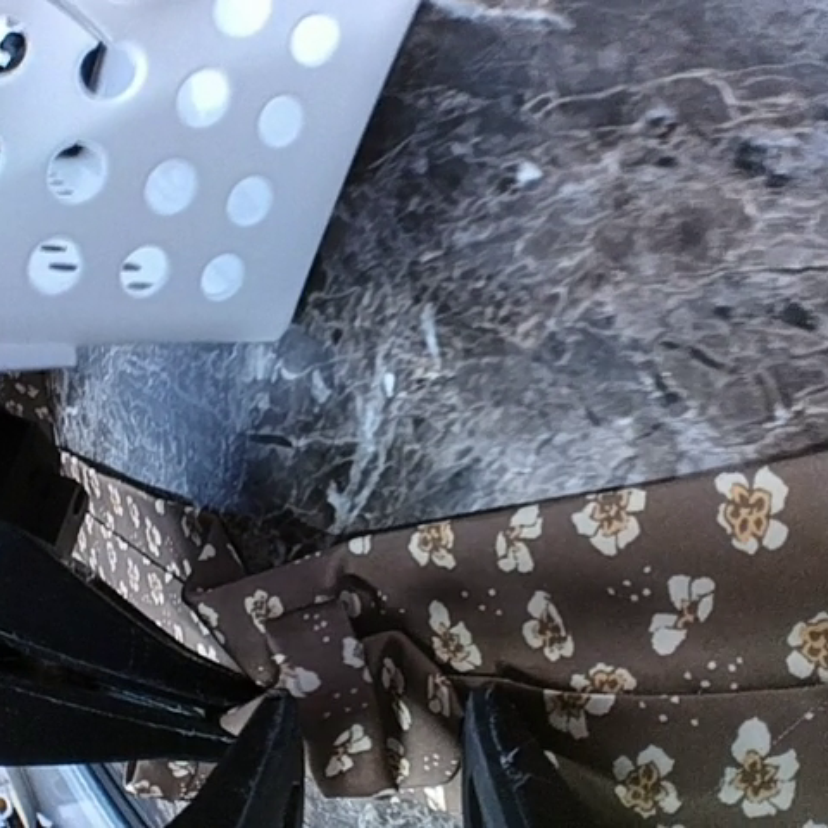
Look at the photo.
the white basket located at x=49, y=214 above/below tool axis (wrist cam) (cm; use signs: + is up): +8.2
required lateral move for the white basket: left
